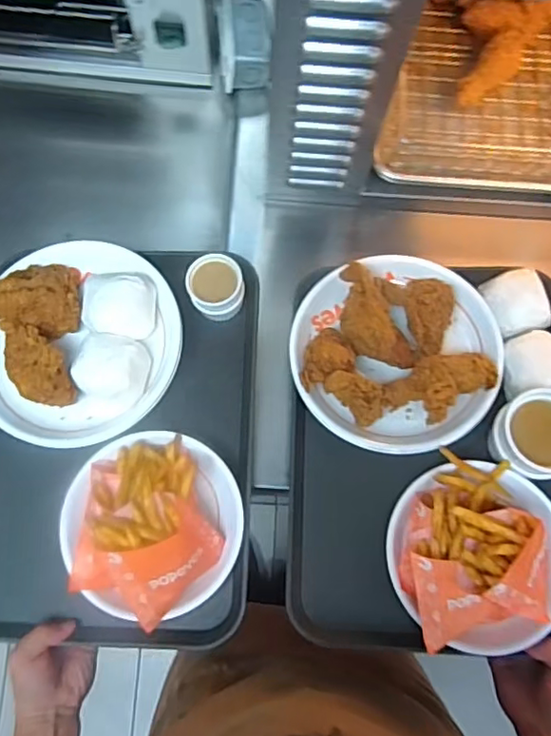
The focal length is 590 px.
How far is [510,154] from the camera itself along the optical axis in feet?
2.255

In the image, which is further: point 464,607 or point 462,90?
point 462,90

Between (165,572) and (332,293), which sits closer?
(165,572)

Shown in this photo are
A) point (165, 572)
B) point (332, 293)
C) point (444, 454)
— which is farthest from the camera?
point (332, 293)

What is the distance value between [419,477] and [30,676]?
40.5 centimetres

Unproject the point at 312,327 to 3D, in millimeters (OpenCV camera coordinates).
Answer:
(41, -45, 658)

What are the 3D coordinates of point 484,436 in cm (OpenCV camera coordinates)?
(21.7, 7.2, 61.3)

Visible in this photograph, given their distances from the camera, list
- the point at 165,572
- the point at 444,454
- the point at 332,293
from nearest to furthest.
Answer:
the point at 165,572 → the point at 444,454 → the point at 332,293

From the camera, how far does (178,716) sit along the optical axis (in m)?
0.536

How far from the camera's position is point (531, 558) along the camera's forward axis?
0.533 m

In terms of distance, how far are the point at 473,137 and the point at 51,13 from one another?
1.702 feet

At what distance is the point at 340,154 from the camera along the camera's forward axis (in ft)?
2.052

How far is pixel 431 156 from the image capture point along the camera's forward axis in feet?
2.274

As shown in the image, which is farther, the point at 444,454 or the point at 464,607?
the point at 444,454

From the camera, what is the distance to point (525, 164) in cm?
69.3

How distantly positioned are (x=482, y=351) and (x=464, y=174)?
221mm

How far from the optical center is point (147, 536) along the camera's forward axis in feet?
1.751

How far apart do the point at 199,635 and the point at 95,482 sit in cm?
17.4

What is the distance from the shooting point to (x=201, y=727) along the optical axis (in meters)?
0.508

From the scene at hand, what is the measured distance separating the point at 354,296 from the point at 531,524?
0.903ft

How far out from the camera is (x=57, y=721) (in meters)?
0.534

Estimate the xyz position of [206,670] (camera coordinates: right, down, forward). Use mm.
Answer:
(-72, 317, 617)

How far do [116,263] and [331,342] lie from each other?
0.276m
